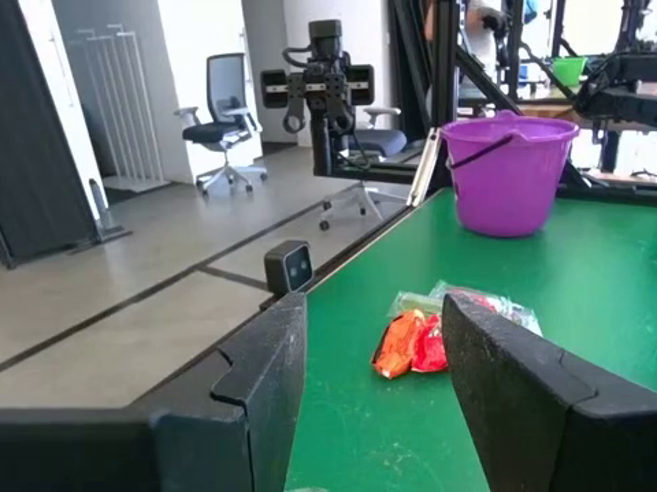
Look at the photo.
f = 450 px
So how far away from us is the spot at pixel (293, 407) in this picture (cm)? It's about 9.1cm away.
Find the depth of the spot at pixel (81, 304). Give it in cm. Maybe 230.6cm.
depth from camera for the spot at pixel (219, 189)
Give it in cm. That's 411.8cm.
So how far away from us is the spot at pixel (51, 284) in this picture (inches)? Approximately 100.3in.
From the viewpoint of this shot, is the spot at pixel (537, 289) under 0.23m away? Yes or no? No.
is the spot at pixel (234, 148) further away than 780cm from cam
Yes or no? No.
